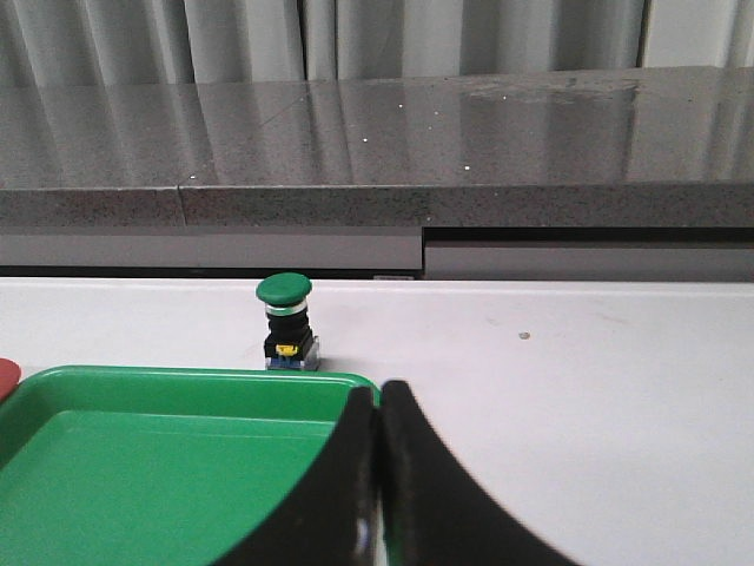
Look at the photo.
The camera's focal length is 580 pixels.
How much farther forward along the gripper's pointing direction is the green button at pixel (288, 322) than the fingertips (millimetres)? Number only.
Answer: 261
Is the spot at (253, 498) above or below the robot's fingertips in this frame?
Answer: Below.
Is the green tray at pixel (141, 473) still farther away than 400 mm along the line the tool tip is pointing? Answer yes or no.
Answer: No.
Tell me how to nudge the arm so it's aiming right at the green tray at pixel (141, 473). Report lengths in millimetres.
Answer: left by 143 / down by 167
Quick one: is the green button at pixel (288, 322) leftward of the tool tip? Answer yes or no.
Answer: Yes.
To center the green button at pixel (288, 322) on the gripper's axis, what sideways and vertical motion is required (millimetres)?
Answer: left by 63 / down by 103
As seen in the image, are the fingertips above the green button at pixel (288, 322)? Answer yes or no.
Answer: No.
